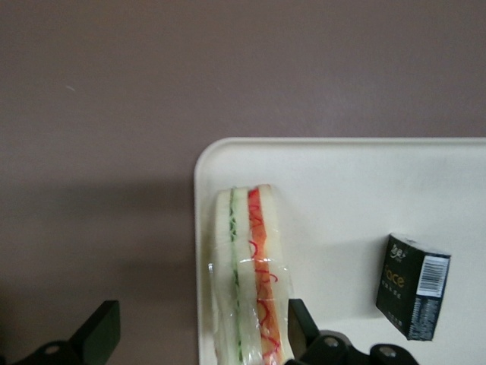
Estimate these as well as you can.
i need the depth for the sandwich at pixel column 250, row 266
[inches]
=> 8.5 in.
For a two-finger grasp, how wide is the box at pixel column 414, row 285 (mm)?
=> 57 mm.
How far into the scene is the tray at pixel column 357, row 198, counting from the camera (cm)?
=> 27.8 cm.
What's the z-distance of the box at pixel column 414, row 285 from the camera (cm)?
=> 23.7 cm.
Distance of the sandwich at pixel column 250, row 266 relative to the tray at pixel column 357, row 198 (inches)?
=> 5.0 in.
